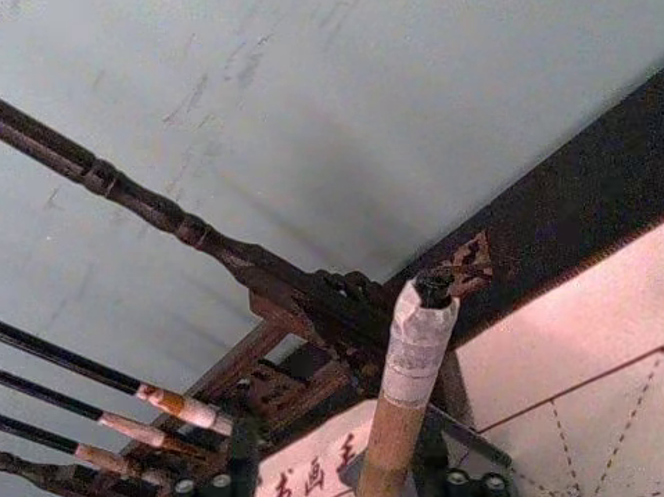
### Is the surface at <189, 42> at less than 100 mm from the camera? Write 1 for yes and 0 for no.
0

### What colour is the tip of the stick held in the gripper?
Black

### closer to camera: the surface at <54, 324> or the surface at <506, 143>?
the surface at <506, 143>

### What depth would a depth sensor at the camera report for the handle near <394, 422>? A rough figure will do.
150 mm

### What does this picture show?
A robot's gripper holds a wooden stick with a pale wrapped end and a dark tip, near a dark carved wooden rack with several brushes hanging on it and paper with Chinese characters.

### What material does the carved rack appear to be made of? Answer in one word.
Wood

